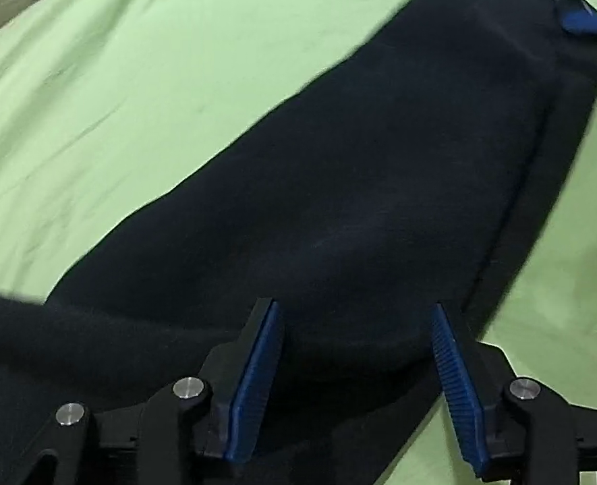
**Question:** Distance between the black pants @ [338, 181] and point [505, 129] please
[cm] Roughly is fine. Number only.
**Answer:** 10

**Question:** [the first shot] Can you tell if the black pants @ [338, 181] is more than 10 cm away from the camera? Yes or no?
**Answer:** yes

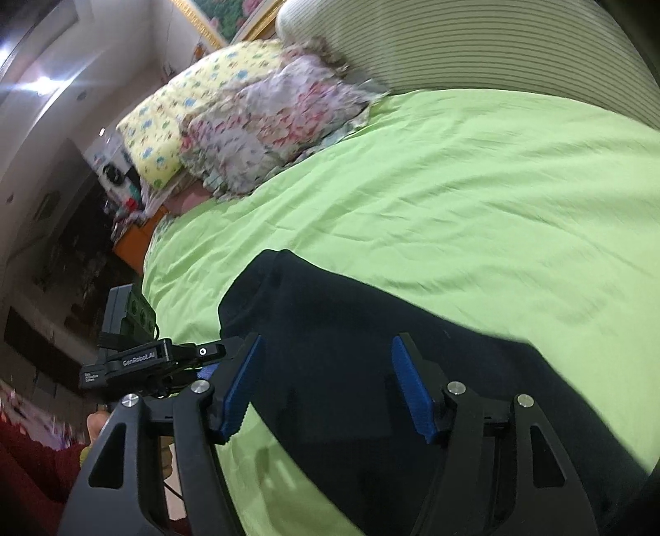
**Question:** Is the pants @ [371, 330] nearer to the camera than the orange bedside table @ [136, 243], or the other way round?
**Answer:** pants

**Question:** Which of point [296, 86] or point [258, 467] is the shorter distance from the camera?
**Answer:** point [258, 467]

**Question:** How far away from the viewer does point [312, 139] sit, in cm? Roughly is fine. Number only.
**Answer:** 47

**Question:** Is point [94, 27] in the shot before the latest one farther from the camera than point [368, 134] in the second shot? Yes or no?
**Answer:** no

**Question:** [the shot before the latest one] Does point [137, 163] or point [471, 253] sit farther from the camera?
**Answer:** point [137, 163]

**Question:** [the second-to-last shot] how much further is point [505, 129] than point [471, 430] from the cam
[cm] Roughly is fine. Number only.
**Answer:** 14

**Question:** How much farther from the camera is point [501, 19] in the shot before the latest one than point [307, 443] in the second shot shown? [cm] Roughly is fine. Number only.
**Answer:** 11

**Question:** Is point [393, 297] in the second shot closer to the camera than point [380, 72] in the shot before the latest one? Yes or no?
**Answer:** yes

